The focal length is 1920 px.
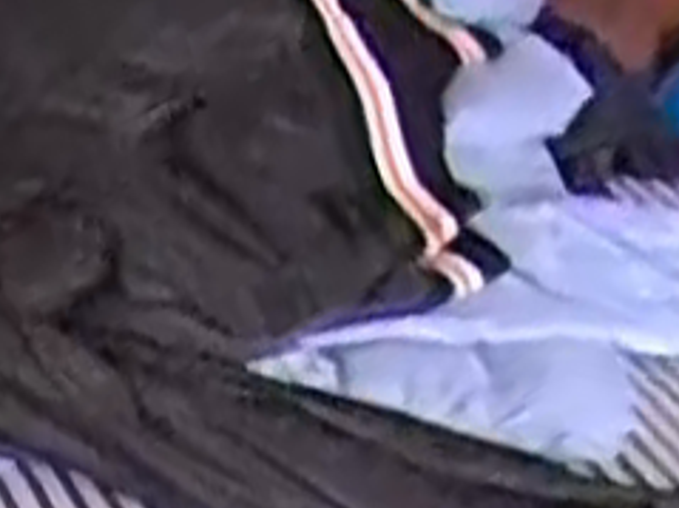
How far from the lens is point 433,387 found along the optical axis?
1.197m

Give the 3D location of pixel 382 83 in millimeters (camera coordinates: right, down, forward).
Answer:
(29, -120, 1376)

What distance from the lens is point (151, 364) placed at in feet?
3.536

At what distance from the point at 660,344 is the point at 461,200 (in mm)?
166

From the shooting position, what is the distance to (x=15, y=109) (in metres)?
1.237

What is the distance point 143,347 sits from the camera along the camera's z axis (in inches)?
42.55

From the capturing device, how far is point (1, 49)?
1.250 meters

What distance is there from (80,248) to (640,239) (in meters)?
0.432

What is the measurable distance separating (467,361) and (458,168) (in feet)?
0.641

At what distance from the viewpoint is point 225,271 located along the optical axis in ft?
3.985

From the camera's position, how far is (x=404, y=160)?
1.351m

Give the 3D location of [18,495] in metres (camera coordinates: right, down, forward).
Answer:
(-0.182, 0.137, 1.080)

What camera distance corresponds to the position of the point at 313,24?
1383mm

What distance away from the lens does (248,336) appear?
3.898 ft

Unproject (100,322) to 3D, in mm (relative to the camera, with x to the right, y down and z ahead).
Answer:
(-135, 38, 1082)

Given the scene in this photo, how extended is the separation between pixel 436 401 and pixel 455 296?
0.108 metres
